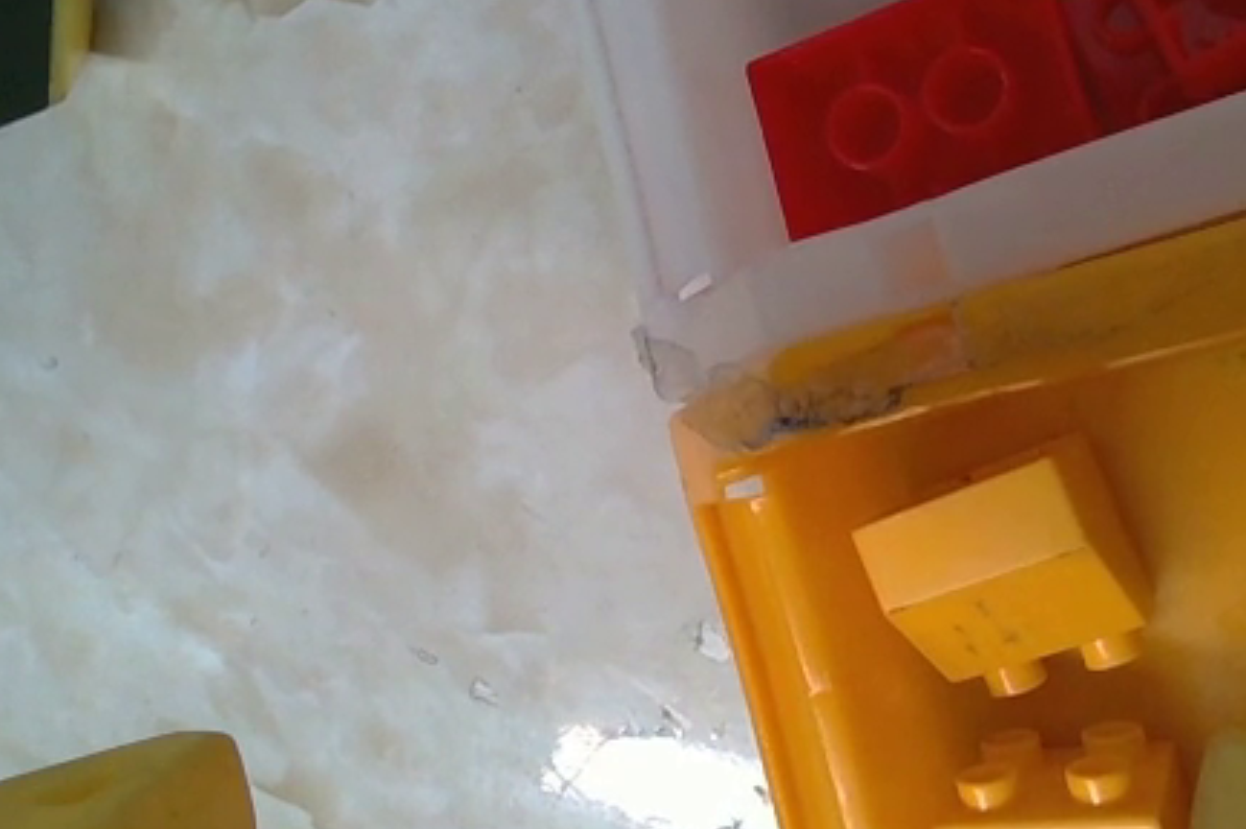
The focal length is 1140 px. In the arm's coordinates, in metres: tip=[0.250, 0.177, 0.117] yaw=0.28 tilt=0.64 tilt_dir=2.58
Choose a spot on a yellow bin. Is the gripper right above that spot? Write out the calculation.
Yellow bin: pixel (787, 611)
Spot straight below the gripper: (954, 615)
Gap right in the picture ≈ -0.020 m
Gap up in the picture ≈ 0.002 m
Picture right, in the arm's axes = (cos(yaw), sin(yaw)) = (cos(0.28), sin(0.28)) = (0.961, 0.276)
Picture up, in the arm's axes = (-sin(yaw), cos(yaw)) = (-0.276, 0.961)
Move = gap right * picture right + gap up * picture up = -0.020 * (0.961, 0.276) + 0.002 * (-0.276, 0.961) = (-0.020, -0.004) m
New position = tip + move = (0.250, 0.177) + (-0.020, -0.004) = (0.230, 0.173) m
Distance to move = sqrt((-0.020)^2 + (-0.004)^2) = 0.02040 m
Lined up (within 0.02 m)? 0.02040 >= 0.02, so no
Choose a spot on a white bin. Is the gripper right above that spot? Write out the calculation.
White bin: pixel (585, 4)
Spot straight below the gripper: (954, 615)
Gap right in the picture ≈ -0.056 m
Gap up in the picture ≈ 0.094 m
Picture right, in the arm's axes = (cos(yaw), sin(yaw)) = (cos(0.28), sin(0.28)) = (0.961, 0.276)
Picture up, in the arm's axes = (-sin(yaw), cos(yaw)) = (-0.276, 0.961)
Move = gap right * picture right + gap up * picture up = -0.056 * (0.961, 0.276) + 0.094 * (-0.276, 0.961) = (-0.080, 0.075) m
New position = tip + move = (0.250, 0.177) + (-0.080, 0.075) = (0.170, 0.252) m
Distance to move = sqrt((-0.080)^2 + 0.075^2) = 0.110 m
Lined up (within 0.02 m)? 0.110 >= 0.02, so no
